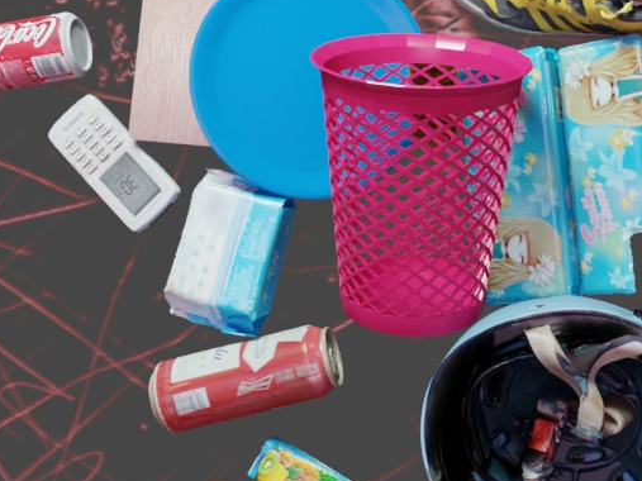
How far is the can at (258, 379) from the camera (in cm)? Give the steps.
Endpoints: (149, 401), (340, 353)
Physical size ~ 18.1 cm
Size in pixels = sqrt((340 - 149)**2 + (401 - 353)**2) = 197 px
Focal length ~ 1160 px
Depth = focal length * physical size / size in pixels = 1160 * 18.1 / 197 = 106.6 cm
